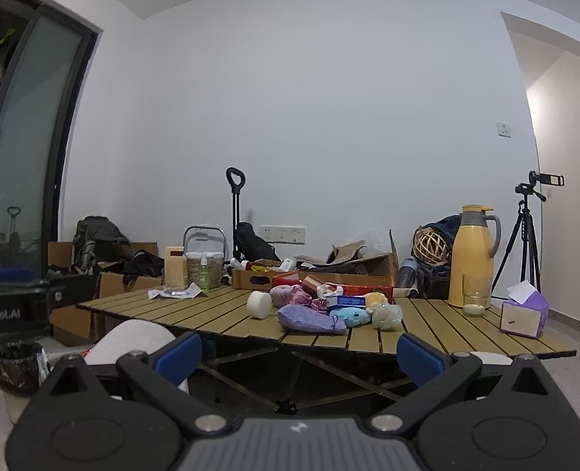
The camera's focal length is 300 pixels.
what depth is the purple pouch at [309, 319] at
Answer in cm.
55.3
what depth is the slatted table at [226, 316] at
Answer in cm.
66.2
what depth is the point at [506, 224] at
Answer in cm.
133.5
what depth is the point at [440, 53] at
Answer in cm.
143.6
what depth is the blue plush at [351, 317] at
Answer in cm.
59.4
